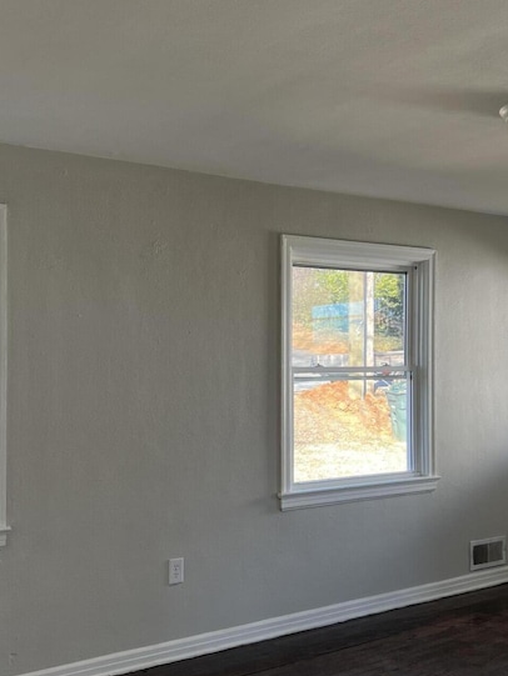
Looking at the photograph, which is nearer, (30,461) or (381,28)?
(381,28)

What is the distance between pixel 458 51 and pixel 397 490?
2.83 meters

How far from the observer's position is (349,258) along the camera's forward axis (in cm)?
443

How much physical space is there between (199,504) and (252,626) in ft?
2.33

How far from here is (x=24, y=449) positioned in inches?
136

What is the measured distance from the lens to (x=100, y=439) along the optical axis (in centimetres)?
363

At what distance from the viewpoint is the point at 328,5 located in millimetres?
2017

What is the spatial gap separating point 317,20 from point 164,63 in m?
0.55

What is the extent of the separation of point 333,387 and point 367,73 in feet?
7.38

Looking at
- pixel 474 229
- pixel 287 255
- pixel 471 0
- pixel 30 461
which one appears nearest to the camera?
pixel 471 0

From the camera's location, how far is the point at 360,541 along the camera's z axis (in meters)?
4.42

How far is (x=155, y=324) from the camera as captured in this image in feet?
12.4

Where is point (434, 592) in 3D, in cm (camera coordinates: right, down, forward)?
(108, 152, 469)

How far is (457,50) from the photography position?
2.30m

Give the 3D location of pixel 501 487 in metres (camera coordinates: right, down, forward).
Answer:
(1.59, 0.97, 5.07)

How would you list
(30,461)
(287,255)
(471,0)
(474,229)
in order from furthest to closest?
1. (474,229)
2. (287,255)
3. (30,461)
4. (471,0)

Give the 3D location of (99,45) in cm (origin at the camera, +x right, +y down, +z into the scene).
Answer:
(-44, -83, 230)

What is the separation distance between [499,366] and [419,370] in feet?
2.21

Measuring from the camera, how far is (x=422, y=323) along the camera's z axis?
472 cm

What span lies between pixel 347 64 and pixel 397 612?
3164mm

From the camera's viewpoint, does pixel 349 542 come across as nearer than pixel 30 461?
No

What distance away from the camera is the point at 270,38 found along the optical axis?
2.23m

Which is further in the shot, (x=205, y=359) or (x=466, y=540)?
(x=466, y=540)
